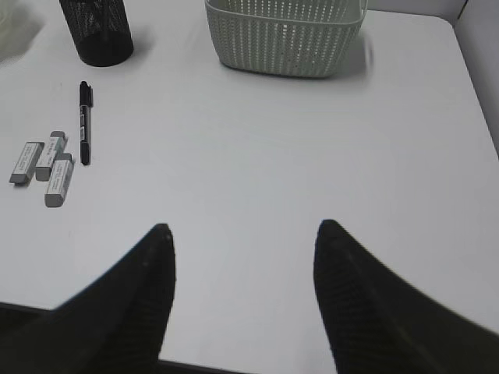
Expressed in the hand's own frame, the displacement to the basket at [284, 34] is 5.4 cm to the right, 3.2 cm up and 40.6 cm forward.
